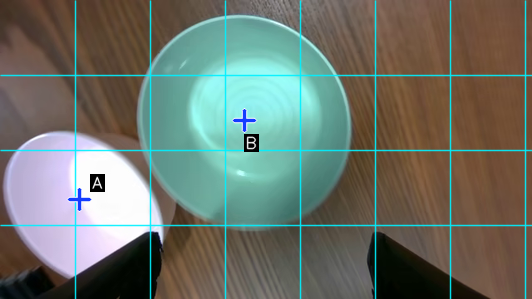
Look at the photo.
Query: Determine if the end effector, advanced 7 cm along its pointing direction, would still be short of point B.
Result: yep
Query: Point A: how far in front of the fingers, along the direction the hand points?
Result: Looks like 12.2 cm.
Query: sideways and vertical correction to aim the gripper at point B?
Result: Go 1.6 cm to the left and 0.4 cm up.
